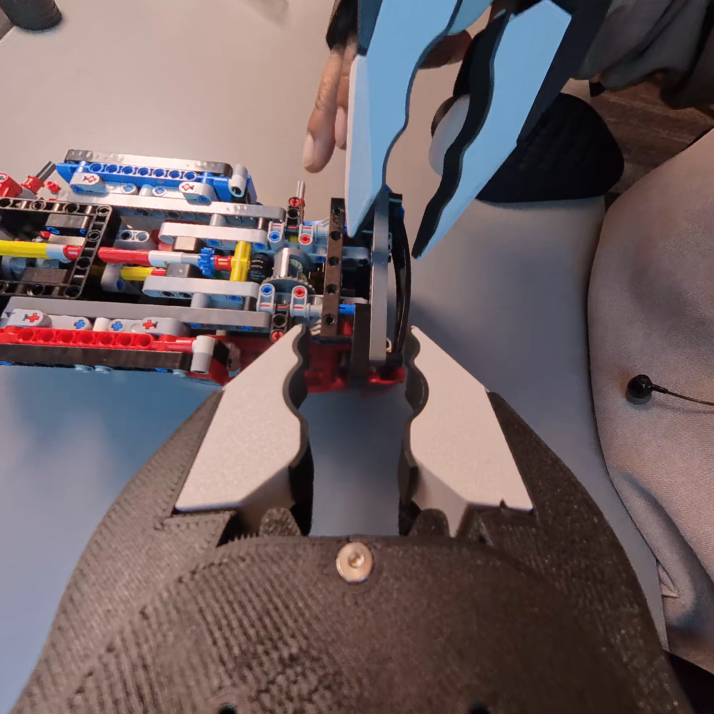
what is distance of the black holed beam at (334, 263) to the camera
Report lengths in cm.
15.6
Does the lego model at (193, 266) lie beyond 20 cm of the camera? Reply YES or NO.
NO.
Work out how far the spot at (264, 190) is from the camera's viewpoint. Report lengths in cm.
25.2
